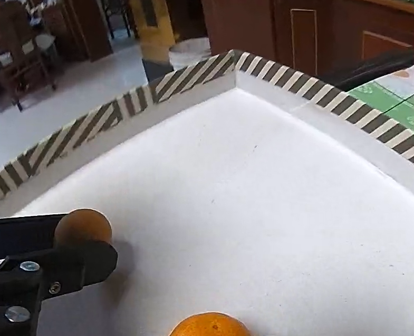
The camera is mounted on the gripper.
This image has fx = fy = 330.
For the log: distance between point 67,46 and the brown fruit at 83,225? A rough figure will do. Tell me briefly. 155 in
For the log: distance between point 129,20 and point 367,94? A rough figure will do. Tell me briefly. 163 in
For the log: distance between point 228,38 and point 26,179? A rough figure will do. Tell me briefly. 58 in
